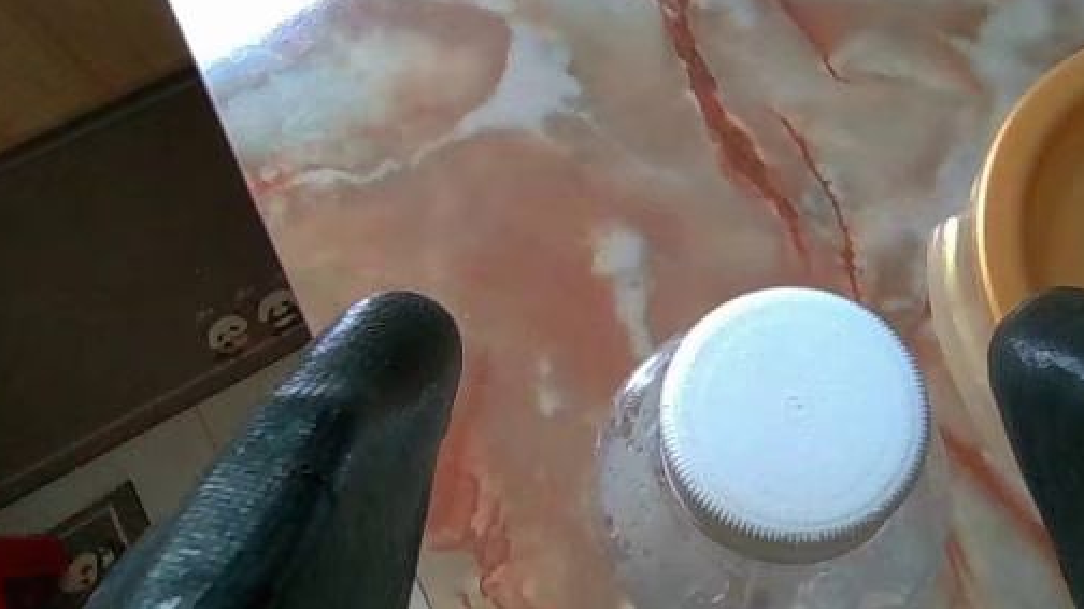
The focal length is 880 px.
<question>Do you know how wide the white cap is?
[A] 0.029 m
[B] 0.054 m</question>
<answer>A</answer>
